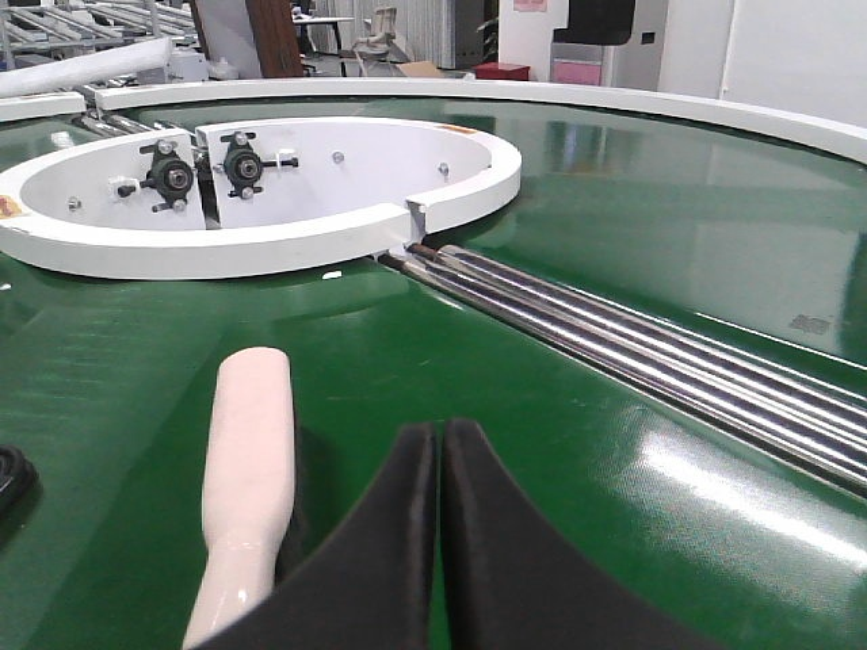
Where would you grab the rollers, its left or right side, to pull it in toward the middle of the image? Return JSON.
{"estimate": "left"}
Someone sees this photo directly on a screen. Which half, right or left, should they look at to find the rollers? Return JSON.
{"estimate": "right"}
